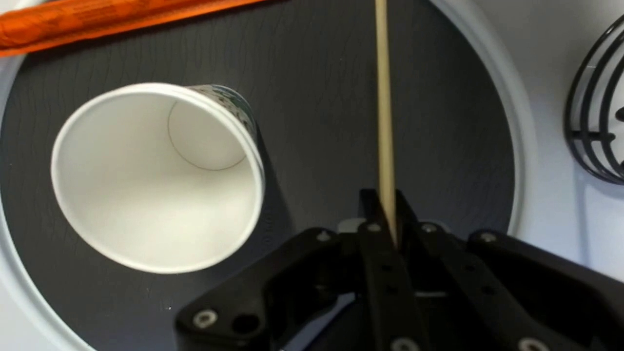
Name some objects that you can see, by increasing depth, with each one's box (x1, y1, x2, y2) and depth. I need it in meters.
1. white paper cup: [51, 83, 265, 273], 0.214 m
2. orange packet: [0, 0, 264, 57], 0.225 m
3. black round tray: [0, 0, 514, 351], 0.257 m
4. black wire basket: [564, 16, 624, 185], 0.291 m

